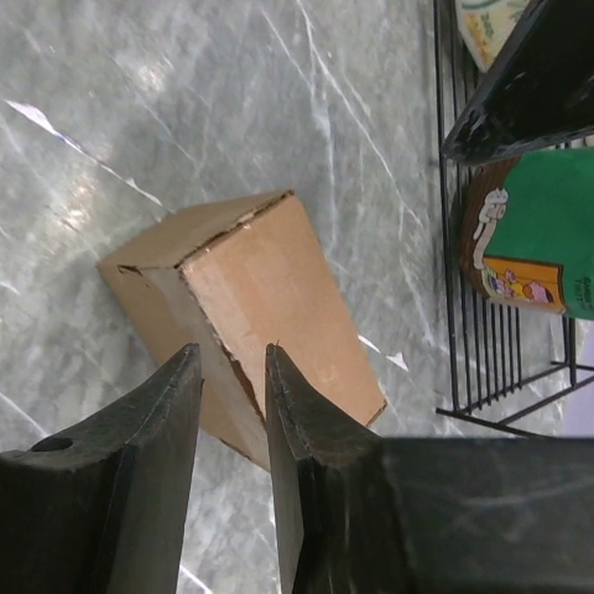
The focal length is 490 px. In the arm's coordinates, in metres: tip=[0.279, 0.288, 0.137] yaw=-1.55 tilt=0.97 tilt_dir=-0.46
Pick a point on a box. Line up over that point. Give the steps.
Box: pixel (232, 277)
Going straight down, the gripper lands at: (104, 317)
Offset right in the picture ≈ 0.014 m
Offset up in the picture ≈ 0.023 m
Picture right, in the arm's axes = (cos(yaw), sin(yaw)) = (cos(-1.55), sin(-1.55)) = (0.021, -1.000)
Picture up, in the arm's axes = (-sin(yaw), cos(yaw)) = (1.000, 0.021)
Move = offset right × picture right + offset up × picture up = 0.014 × (0.021, -1.000) + 0.023 × (1.000, 0.021) = (0.023, -0.014) m
Goal = tip + move = (0.279, 0.288) + (0.023, -0.014) = (0.302, 0.274) m
Distance to move = √(0.023² + (-0.014)²) = 0.027 m
Lined up to begin with (within 0.02 m)? 0.027 ≥ 0.02, so no
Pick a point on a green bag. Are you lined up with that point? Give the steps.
Green bag: pixel (545, 229)
Going straight down, the gripper lands at: (104, 317)
Offset right in the picture ≈ 0.279 m
Offset up in the picture ≈ 0.052 m
Picture right, in the arm's axes = (cos(yaw), sin(yaw)) = (cos(-1.55), sin(-1.55)) = (0.021, -1.000)
Picture up, in the arm's axes = (-sin(yaw), cos(yaw)) = (1.000, 0.021)
Move = offset right × picture right + offset up × picture up = 0.279 × (0.021, -1.000) + 0.052 × (1.000, 0.021) = (0.058, -0.278) m
Goal = tip + move = (0.279, 0.288) + (0.058, -0.278) = (0.337, 0.010) m
Distance to move = √(0.058² + (-0.278)²) = 0.284 m
Lined up (within 0.02 m)? 0.284 ≥ 0.02, so no
